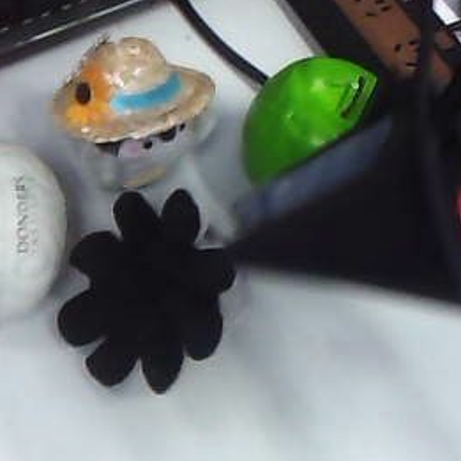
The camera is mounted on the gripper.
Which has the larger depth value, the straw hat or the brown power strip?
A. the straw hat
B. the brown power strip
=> B
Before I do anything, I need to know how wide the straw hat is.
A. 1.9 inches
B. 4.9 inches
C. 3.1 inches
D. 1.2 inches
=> A
